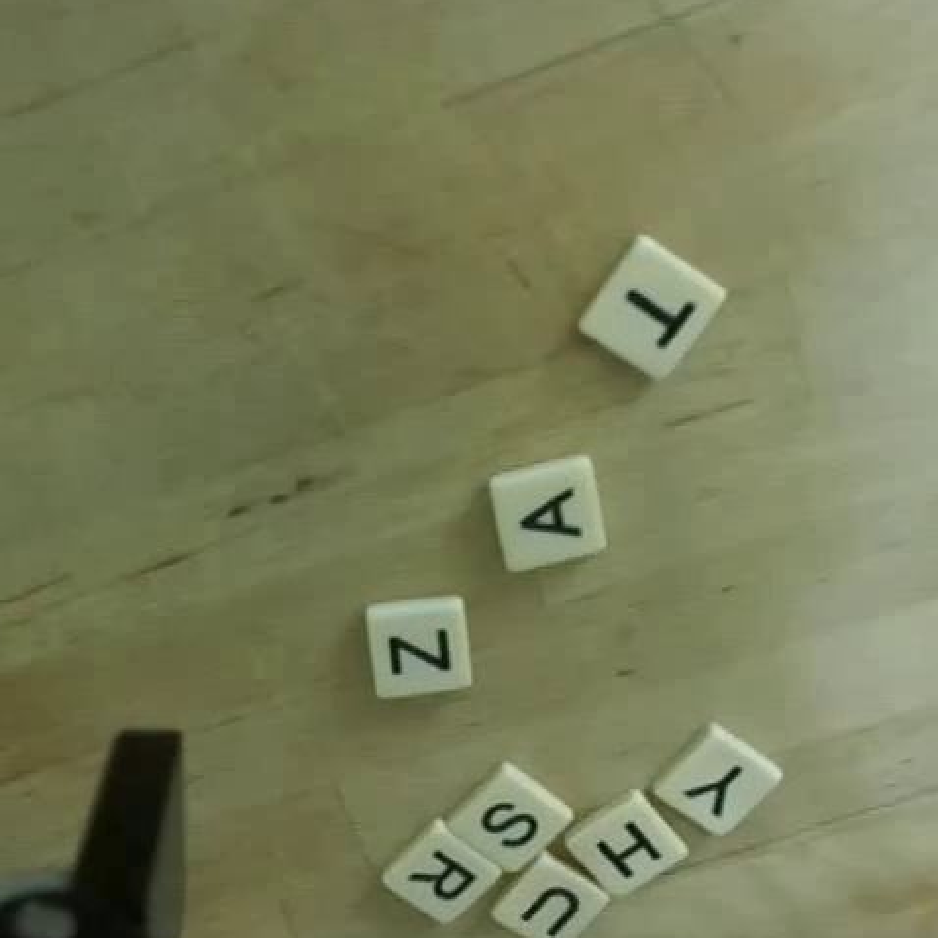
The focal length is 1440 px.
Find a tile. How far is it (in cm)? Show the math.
Pixel: (652, 305)
Edge pixels: (619, 356), (684, 262)
Apparent span = sqrt((684 - 619)^2 + (356 - 262)^2) = 114 px
True span: about 1.9 cm
Depth = focal length * true span / apparent span = 1440 * 1.9 / 114 = 24.0 cm
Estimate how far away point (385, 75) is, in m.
0.236
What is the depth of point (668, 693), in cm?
28.4
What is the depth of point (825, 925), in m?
0.308
